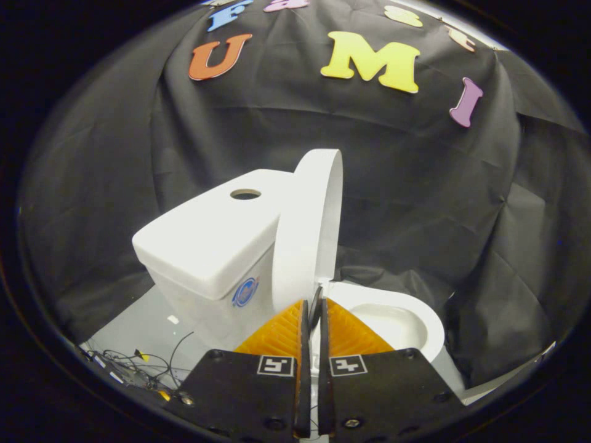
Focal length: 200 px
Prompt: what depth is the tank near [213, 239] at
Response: approximately 18.4cm

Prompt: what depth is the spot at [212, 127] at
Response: approximately 82.2cm

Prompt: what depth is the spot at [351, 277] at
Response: approximately 118.4cm

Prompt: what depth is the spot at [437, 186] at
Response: approximately 76.0cm

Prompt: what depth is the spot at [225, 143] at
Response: approximately 87.0cm

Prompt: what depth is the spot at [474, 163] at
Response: approximately 61.1cm

